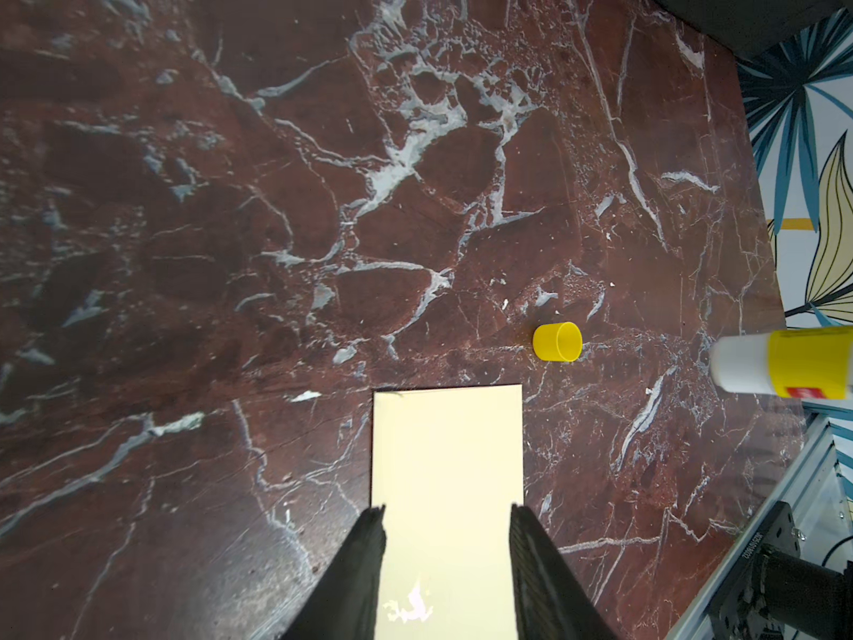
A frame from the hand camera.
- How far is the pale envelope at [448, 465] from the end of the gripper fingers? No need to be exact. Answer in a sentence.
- Measured from the fingertips, the pale envelope is 13 centimetres away.
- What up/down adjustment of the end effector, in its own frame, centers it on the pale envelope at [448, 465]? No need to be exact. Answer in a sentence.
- The up/down move of the end effector in its own frame that lines it up with the pale envelope at [448, 465] is 9 centimetres down.
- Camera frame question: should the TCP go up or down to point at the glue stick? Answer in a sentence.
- From the wrist cam's viewpoint, getting the tool on the glue stick means going up.
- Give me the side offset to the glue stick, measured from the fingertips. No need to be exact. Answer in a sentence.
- Relative to the jaws, the side-to-side position of the glue stick is 14 centimetres right.
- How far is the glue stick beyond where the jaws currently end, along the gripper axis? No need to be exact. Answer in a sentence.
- For the fingertips to be even with the glue stick, the arm must advance 4 centimetres.
